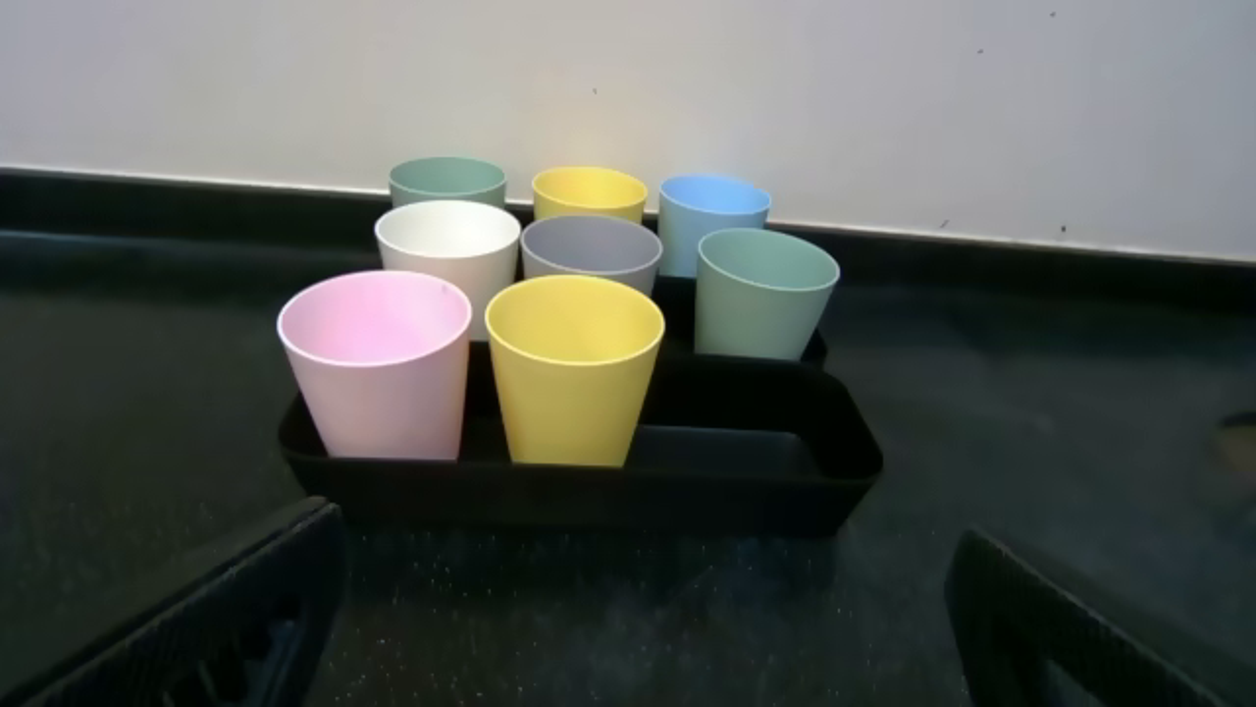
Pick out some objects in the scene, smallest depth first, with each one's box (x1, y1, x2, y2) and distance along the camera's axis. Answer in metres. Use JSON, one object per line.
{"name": "pink cup", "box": [277, 271, 473, 460], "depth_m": 0.284}
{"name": "yellow cup", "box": [485, 275, 665, 465], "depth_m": 0.307}
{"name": "green cup", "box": [695, 228, 840, 361], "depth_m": 0.317}
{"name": "black tray", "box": [279, 344, 881, 536], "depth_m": 0.338}
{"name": "white cup", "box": [375, 200, 522, 340], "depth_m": 0.360}
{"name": "gray cup", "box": [520, 214, 663, 295], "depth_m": 0.363}
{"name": "black tray", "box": [652, 275, 828, 367], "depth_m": 0.407}
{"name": "yellow cup", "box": [534, 167, 648, 224], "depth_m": 0.410}
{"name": "green cup", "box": [389, 157, 506, 208], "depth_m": 0.440}
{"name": "blue cup", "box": [659, 175, 771, 277], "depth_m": 0.443}

